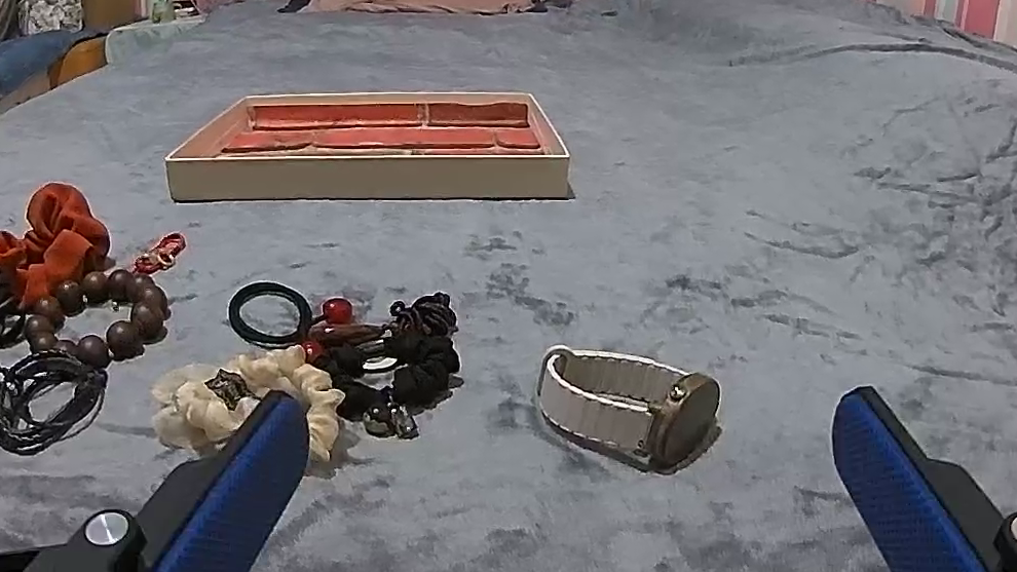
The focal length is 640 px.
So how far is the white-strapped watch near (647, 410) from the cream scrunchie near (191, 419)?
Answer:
183 mm
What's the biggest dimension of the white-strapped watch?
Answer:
80 mm
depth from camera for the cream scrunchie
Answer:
203 mm
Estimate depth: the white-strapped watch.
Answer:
253 mm
